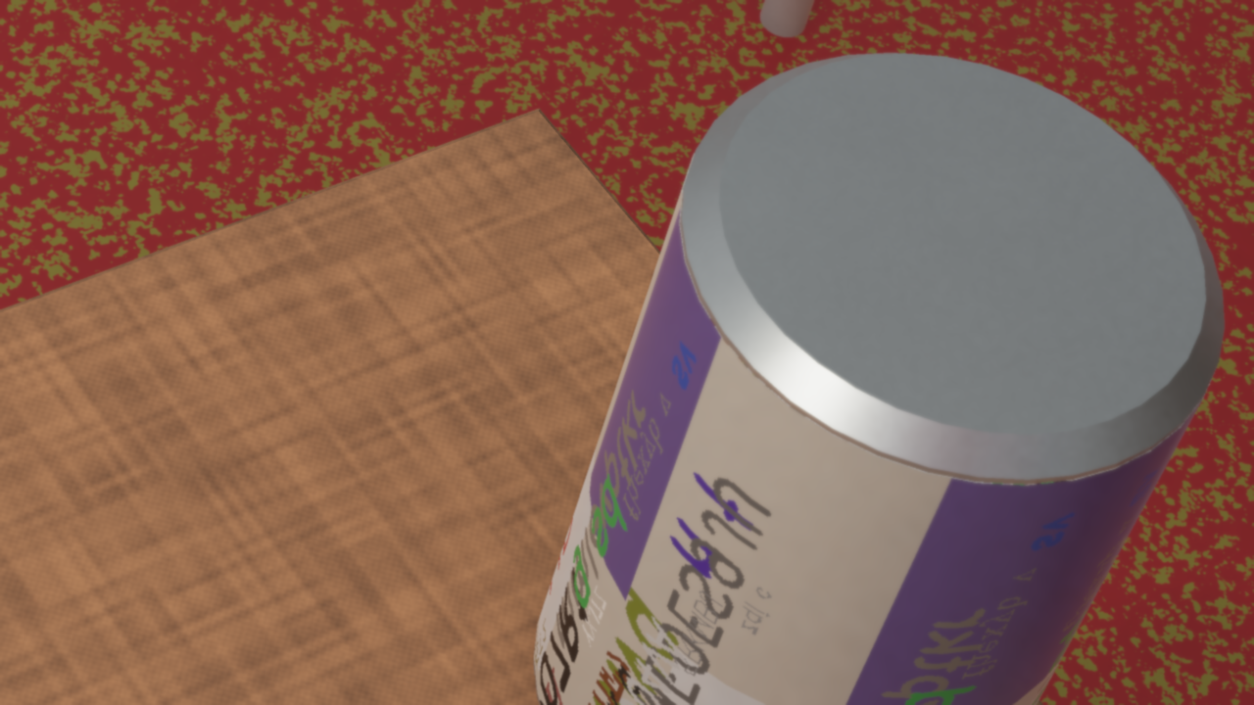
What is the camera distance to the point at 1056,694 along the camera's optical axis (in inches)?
67.98

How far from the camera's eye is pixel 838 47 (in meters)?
2.005

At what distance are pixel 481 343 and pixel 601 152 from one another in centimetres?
135.8

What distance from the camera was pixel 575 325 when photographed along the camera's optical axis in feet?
1.838

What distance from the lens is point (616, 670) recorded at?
0.475m

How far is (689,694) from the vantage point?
465 mm

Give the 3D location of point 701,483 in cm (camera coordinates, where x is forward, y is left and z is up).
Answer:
(43.9, -1.0, -1.7)

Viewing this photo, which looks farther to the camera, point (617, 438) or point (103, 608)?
point (103, 608)

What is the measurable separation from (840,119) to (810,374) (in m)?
0.045

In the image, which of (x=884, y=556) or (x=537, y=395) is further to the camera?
(x=537, y=395)

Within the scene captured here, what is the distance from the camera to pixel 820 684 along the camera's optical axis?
0.451m

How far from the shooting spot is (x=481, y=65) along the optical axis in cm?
193.1

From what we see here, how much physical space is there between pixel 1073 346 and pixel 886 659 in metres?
0.051

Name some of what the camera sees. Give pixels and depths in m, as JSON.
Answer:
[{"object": "can", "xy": [883, 399], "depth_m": 0.415}]

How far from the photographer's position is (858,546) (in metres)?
0.429

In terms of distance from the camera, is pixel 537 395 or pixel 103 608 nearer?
pixel 103 608

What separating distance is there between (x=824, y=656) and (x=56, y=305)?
158 mm

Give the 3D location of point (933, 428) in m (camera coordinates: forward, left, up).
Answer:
(0.415, -0.038, -0.009)
